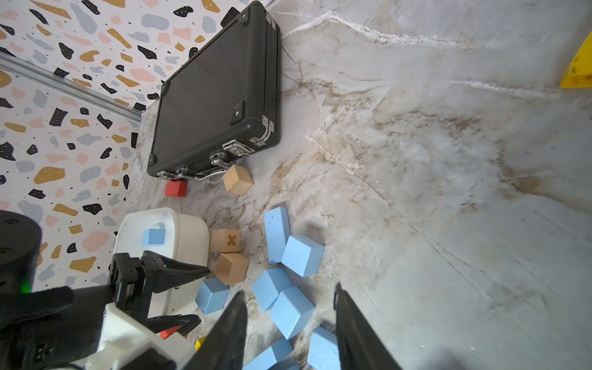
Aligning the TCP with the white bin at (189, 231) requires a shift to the left.
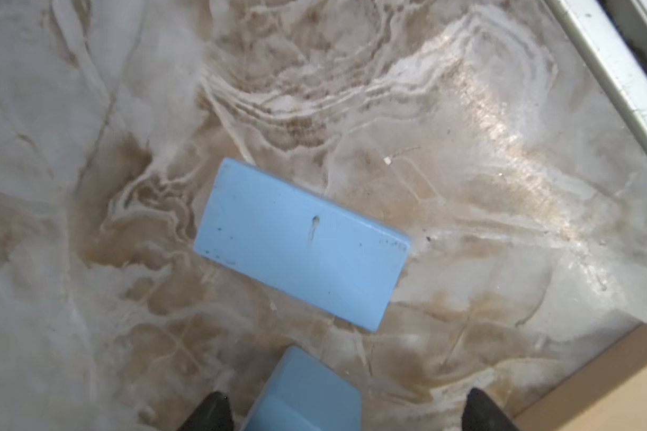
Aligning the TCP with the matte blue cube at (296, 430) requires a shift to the left.
